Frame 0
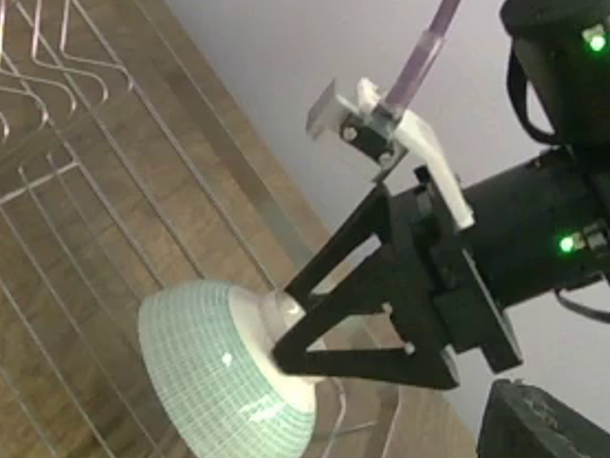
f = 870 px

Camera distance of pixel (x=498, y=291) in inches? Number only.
15.4
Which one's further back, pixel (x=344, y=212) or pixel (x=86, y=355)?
pixel (x=344, y=212)
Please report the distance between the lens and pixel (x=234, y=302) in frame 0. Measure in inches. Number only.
16.5
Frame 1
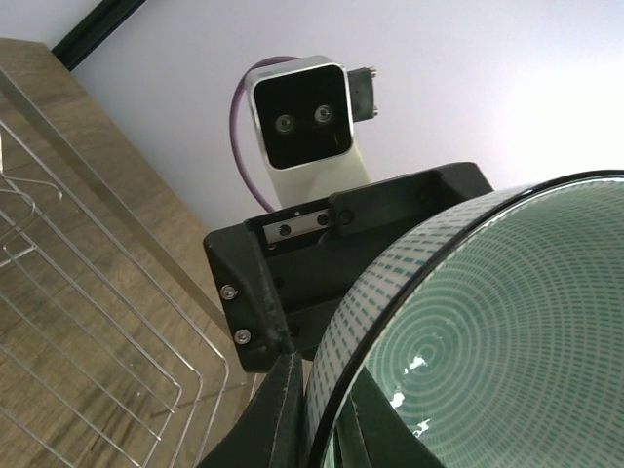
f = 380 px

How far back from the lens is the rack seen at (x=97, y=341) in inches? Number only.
14.1
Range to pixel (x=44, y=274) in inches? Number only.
14.1
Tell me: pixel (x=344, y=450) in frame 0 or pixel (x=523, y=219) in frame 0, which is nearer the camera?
pixel (x=523, y=219) in frame 0
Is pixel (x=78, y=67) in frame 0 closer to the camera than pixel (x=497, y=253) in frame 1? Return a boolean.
False
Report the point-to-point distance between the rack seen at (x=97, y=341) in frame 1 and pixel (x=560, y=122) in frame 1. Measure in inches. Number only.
30.0
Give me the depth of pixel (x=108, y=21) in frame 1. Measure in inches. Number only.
23.4
